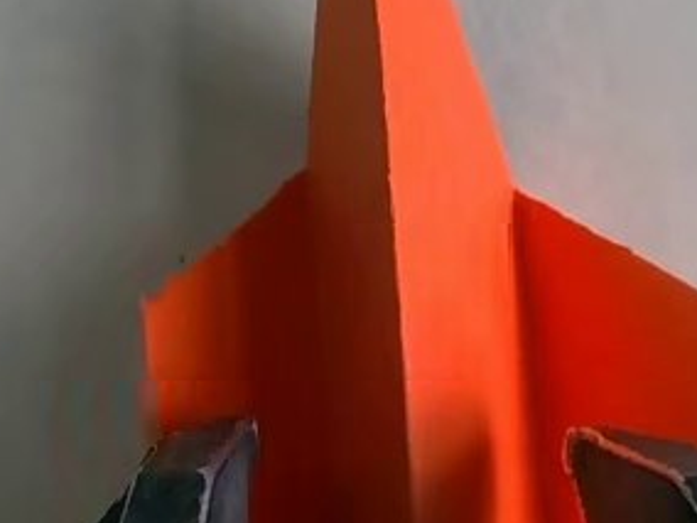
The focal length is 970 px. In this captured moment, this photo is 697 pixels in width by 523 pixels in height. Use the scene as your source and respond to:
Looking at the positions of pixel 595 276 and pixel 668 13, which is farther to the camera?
pixel 668 13

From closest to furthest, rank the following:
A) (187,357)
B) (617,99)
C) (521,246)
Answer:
(187,357)
(521,246)
(617,99)

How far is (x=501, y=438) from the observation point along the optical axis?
0.107m

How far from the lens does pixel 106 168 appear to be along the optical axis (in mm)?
152

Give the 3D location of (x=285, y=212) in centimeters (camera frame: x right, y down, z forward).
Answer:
(-0.8, -0.6, 12.0)

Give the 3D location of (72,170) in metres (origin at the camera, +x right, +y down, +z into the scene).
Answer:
(-0.043, -0.014, 0.152)

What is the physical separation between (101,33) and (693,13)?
97 millimetres

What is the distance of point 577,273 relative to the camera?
0.120m

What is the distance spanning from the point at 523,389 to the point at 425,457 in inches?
1.24

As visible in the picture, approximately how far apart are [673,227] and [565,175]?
18 mm

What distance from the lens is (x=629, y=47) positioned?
0.519 feet

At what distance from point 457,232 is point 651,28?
2.78 inches

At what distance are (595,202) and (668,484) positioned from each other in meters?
0.078

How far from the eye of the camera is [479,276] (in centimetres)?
11.3

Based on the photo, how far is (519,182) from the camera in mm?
150

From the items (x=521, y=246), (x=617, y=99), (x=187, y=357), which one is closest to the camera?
(x=187, y=357)

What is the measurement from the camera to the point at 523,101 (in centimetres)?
15.5

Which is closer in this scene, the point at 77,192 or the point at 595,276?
the point at 595,276

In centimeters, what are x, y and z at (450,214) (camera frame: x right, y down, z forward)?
(1.2, -0.5, 10.9)

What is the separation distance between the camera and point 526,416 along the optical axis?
116 millimetres

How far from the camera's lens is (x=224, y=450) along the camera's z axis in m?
0.085

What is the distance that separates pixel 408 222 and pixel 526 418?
0.033m
